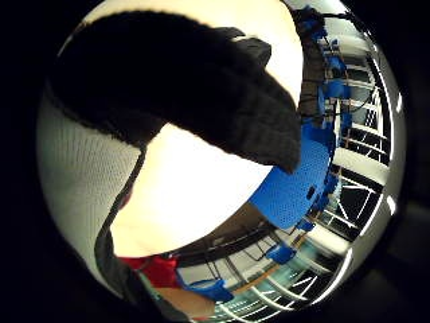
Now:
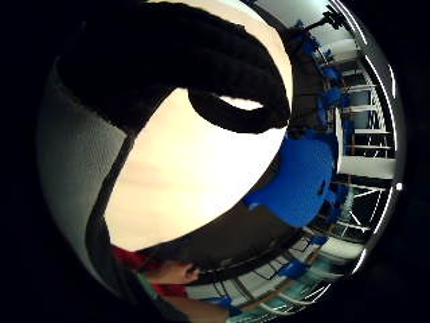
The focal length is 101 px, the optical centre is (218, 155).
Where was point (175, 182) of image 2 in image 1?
[144, 224]
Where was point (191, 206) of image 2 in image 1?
[167, 238]
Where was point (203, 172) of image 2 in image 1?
[172, 214]
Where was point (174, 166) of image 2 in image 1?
[136, 213]
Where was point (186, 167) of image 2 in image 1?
[150, 212]
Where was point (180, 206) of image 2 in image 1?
[157, 239]
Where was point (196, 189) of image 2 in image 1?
[169, 227]
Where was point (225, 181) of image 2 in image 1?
[201, 215]
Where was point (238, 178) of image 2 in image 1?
[218, 209]
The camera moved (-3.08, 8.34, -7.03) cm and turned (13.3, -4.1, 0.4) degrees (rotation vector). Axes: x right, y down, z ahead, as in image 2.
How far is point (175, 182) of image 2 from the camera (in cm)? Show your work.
In image 1: (144, 224)
Lens distortion: too large to triangulate
Depth: about 16.0 cm
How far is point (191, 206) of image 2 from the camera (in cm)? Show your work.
In image 1: (167, 238)
Lens distortion: too large to triangulate
Depth: about 17.4 cm
